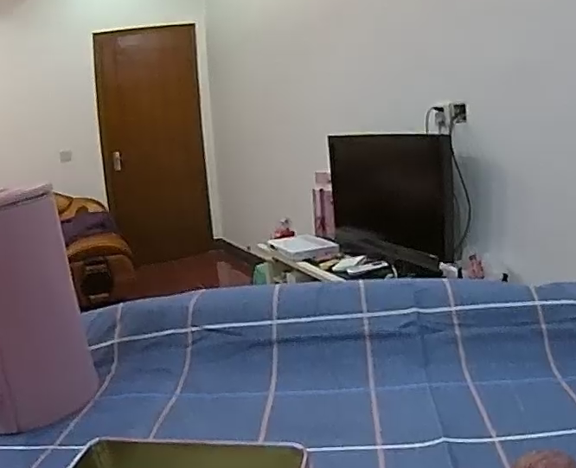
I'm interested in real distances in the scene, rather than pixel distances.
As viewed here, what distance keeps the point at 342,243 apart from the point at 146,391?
1.921 metres

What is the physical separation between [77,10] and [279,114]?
2.252 metres

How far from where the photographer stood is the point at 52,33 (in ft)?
12.903

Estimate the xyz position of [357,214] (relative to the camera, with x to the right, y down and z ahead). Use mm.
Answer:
(291, -83, 2228)

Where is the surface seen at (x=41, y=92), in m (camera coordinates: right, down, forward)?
(-2.022, -1.265, 3.957)

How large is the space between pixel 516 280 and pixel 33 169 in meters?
3.755

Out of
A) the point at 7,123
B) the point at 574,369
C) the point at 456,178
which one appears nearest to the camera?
the point at 574,369

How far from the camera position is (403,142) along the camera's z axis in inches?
73.92

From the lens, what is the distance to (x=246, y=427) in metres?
0.403

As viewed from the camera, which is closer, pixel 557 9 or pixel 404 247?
pixel 557 9

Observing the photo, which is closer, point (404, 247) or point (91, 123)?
point (404, 247)

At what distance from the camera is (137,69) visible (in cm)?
429.2

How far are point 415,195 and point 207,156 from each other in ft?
10.109

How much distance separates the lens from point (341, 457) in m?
0.351

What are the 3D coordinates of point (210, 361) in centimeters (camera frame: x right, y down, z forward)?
(-7.8, 12.5, 51.3)

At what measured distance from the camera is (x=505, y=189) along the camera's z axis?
1643 mm

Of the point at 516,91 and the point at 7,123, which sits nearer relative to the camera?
the point at 516,91

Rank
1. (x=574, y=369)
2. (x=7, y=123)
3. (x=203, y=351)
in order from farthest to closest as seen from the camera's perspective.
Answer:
(x=7, y=123) > (x=203, y=351) > (x=574, y=369)

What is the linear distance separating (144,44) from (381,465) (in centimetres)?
455.2

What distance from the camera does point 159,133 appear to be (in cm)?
445.6

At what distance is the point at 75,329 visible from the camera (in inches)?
18.99

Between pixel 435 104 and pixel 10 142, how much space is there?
3.432m

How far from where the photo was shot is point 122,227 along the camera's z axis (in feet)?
14.407
